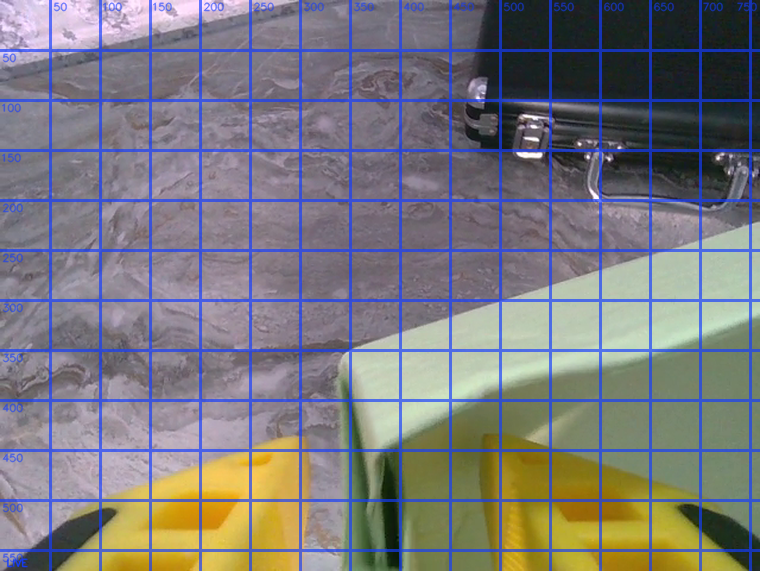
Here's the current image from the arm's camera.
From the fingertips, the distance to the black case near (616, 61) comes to 35 centimetres.
